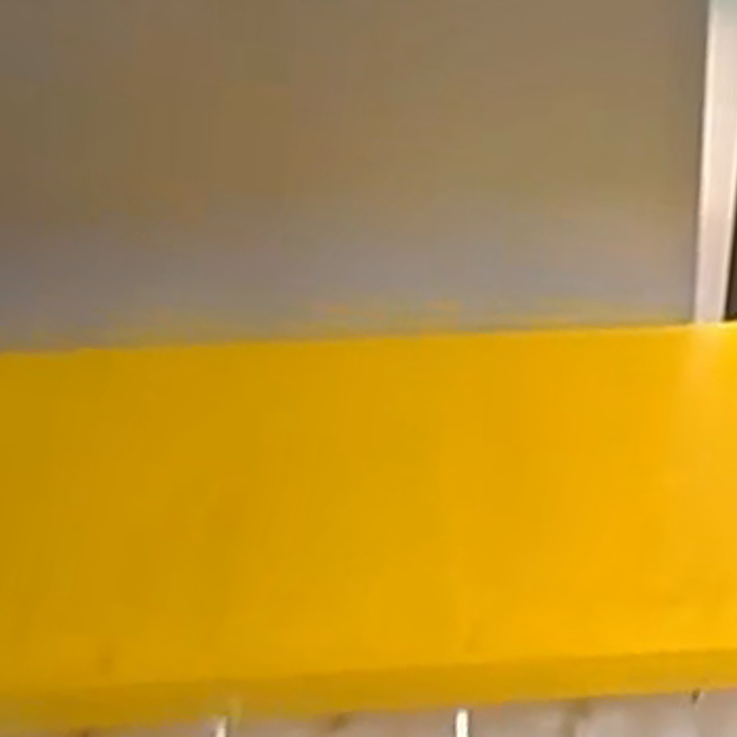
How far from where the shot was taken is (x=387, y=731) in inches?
51.85

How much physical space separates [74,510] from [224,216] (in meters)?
0.467

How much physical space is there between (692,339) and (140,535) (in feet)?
1.793

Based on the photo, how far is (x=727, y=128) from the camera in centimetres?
123.9

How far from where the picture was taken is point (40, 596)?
3.765ft

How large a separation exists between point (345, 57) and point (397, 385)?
0.378m

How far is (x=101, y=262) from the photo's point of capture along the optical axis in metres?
1.519

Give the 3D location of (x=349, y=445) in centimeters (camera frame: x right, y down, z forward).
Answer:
(-1.5, 7.0, 125.1)

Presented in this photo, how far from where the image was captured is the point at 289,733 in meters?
1.282

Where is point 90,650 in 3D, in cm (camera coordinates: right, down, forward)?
(-22.7, 23.3, 116.4)

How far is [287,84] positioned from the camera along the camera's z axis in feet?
4.798

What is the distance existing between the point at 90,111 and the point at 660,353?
2.043ft

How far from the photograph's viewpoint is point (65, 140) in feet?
4.769

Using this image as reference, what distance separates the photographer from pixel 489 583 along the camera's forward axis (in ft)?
3.452

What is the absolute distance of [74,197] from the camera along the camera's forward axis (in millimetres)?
1481

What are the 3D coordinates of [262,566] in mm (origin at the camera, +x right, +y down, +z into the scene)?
(-91, 173, 1213)

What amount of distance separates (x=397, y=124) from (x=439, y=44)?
0.314ft
